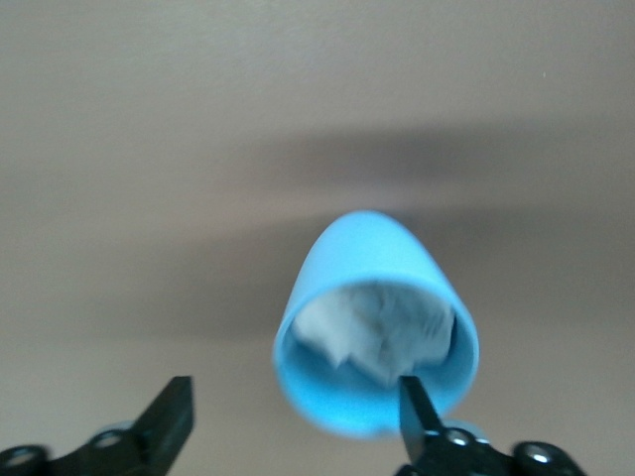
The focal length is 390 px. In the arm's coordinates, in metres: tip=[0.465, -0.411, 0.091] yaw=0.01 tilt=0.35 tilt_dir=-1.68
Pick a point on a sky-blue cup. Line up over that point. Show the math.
Sky-blue cup: pixel (364, 247)
Going straight down, the gripper lands at: (301, 350)
Error right in the image ≈ 0.030 m
Error up in the image ≈ 0.042 m
Image right, in the arm's axes = (cos(yaw), sin(yaw)) = (cos(0.01), sin(0.01)) = (1.000, 0.010)
Image up, in the arm's axes = (-sin(yaw), cos(yaw)) = (-0.010, 1.000)
Move = error right * image right + error up * image up = 0.030 * (1.000, 0.010) + 0.042 * (-0.010, 1.000) = (0.030, 0.042) m
Goal = tip + move = (0.465, -0.411) + (0.030, 0.042) = (0.495, -0.369) m
Distance to move = sqrt(0.030^2 + 0.042^2) = 0.052 m
Lined up before the move (within 0.02 m)? 0.052 >= 0.02, so no
